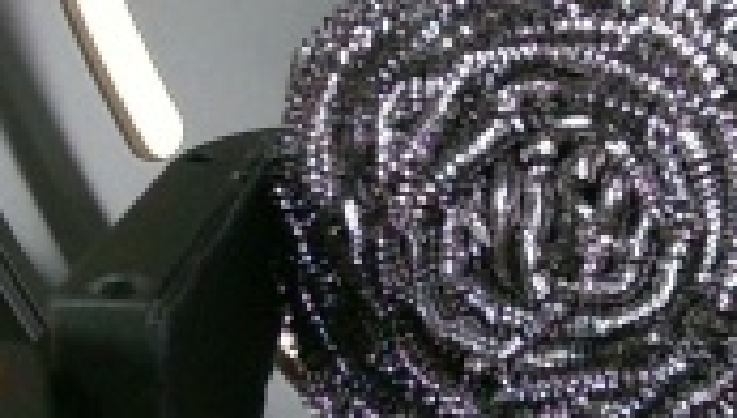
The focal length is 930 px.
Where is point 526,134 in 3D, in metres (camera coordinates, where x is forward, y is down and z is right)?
(0.079, -0.007, 0.014)

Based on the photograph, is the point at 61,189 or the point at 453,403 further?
the point at 61,189

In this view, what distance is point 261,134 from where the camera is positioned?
0.317 feet

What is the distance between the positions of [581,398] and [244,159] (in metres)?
0.04

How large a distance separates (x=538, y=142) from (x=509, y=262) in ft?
0.04

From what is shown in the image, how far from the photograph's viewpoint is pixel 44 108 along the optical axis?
134mm

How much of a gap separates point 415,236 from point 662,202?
0.02 m

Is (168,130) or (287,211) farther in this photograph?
(168,130)

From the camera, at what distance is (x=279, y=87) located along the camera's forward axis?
129 millimetres

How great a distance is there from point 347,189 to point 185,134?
0.173ft

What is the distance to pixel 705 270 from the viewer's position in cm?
8.0

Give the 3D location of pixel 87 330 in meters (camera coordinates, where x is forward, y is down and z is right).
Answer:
(0.069, 0.008, -0.020)

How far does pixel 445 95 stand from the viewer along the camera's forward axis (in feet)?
0.27

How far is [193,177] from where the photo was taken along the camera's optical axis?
89 mm

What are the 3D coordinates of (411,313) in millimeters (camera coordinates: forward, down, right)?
(85, 9, 4)

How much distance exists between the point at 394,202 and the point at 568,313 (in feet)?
0.06

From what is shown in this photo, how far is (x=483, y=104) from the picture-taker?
0.08 m

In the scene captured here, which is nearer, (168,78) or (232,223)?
(232,223)

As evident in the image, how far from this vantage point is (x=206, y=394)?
0.08 meters

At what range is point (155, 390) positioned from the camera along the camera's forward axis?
70 mm

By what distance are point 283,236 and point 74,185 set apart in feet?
0.18
